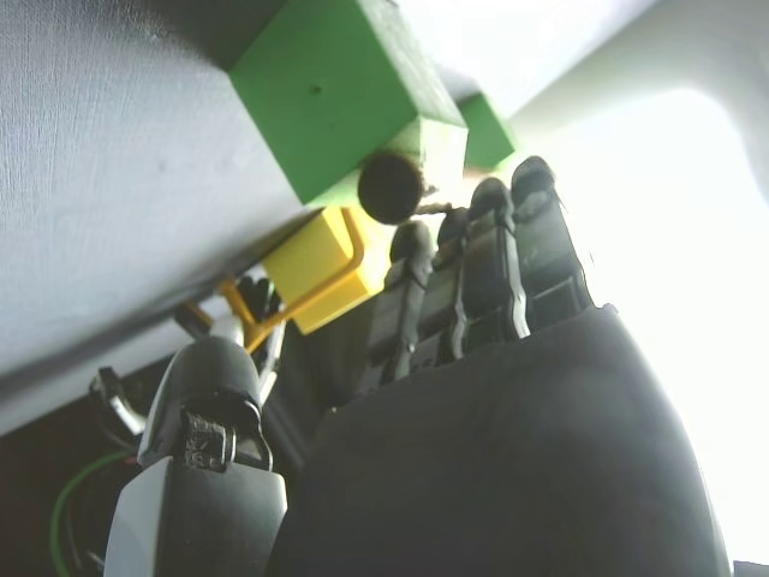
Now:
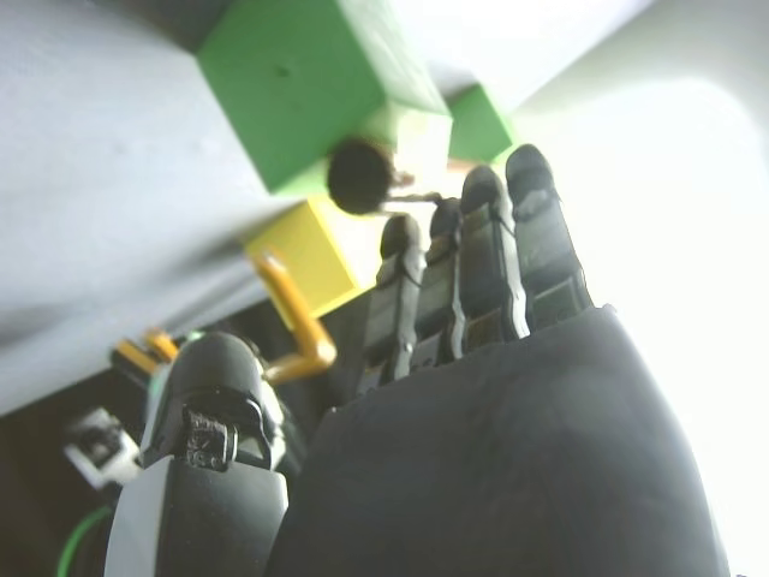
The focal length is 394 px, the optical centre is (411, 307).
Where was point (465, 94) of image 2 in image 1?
[468, 102]
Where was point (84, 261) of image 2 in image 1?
[115, 271]
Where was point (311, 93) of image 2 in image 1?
[342, 108]
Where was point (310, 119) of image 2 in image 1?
[341, 132]
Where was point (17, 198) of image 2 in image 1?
[64, 211]
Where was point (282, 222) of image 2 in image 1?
[301, 231]
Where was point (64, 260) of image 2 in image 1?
[97, 269]
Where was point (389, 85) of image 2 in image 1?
[418, 101]
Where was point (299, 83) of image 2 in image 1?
[331, 100]
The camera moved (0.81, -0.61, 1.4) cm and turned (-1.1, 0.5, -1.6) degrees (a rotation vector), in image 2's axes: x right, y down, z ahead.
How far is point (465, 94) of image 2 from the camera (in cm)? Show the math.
Same point in image 1: (468, 102)
Lens distortion: small
Corrected for the turn = (468, 102) rotated by (1.1, -0.5, 1.6) degrees = (471, 94)
Disparity in x = 471 - 465 = 6 px, too small to triangulate
Estimated depth ~ 35.3 cm
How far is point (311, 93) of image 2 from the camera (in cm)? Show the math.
Same point in image 1: (342, 108)
Lens distortion: small
Corrected for the turn = (342, 108) rotated by (1.1, -0.5, 1.6) degrees = (343, 96)
Disparity in x = 343 - 311 = 32 px
Pixels from centre = 343 - 411 = -68 px
Depth = (focal length * move right - pixels from centre * move ahead) / disparity = (394 * 0.81 - (-68) * 1.4) / 32 = (319.14 - (-95.2)) / 32 = 414.34 / 32 = 12.9 cm
